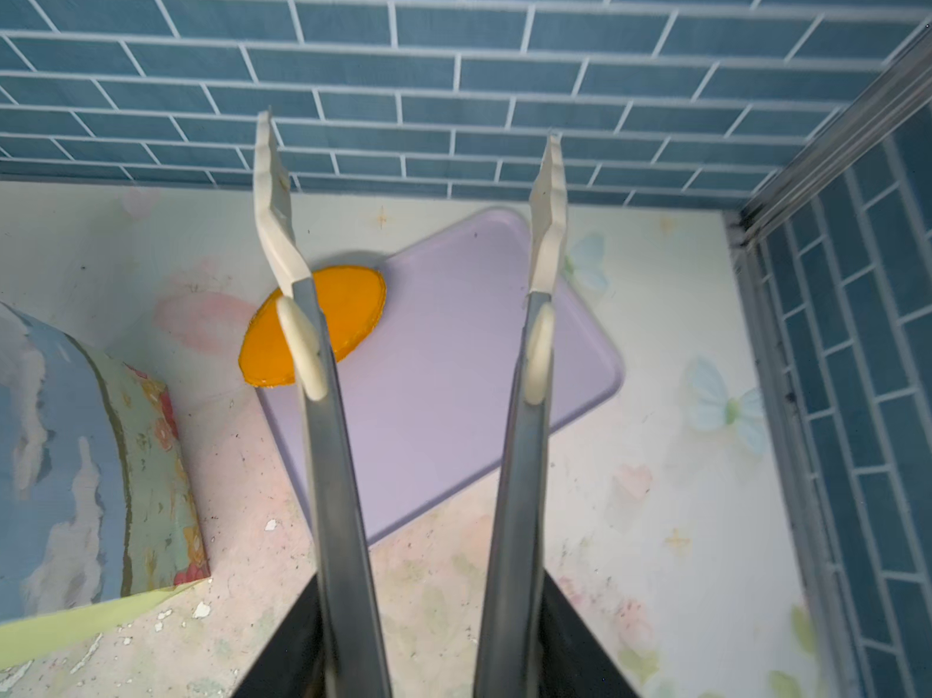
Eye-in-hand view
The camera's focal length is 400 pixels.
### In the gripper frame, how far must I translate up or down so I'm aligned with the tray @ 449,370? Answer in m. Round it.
0.13 metres down

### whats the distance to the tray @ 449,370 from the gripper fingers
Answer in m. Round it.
0.38 metres

